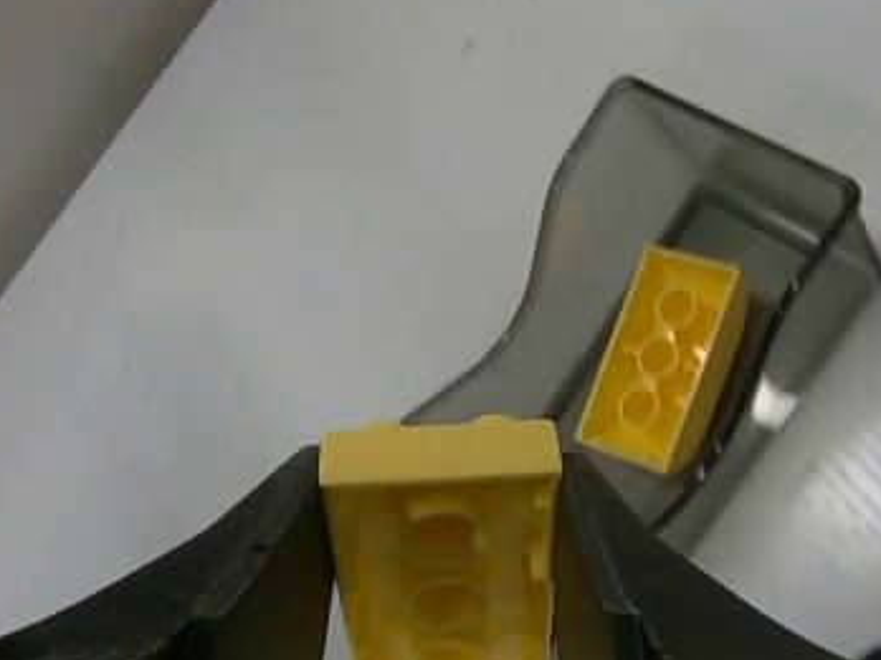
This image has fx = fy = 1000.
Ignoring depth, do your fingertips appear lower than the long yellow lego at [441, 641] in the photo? No.
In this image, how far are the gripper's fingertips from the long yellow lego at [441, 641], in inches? 1.0 in.
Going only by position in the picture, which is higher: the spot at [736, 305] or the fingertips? The spot at [736, 305].
